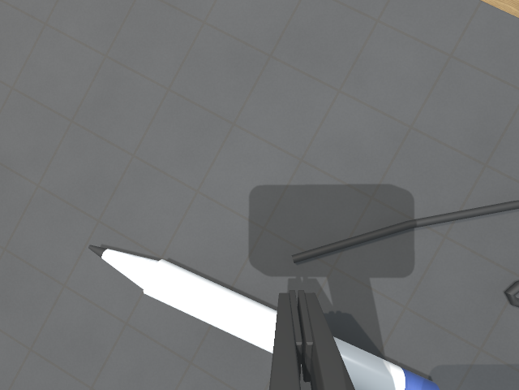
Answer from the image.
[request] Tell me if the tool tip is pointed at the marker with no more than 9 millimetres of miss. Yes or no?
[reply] no
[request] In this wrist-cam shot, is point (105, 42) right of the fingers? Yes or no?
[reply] no
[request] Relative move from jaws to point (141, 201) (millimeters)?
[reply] left by 63 millimetres; up by 18 millimetres; forward by 42 millimetres
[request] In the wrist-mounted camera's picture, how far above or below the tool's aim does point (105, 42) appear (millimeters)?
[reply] up by 79 millimetres
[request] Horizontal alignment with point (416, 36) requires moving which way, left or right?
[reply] right
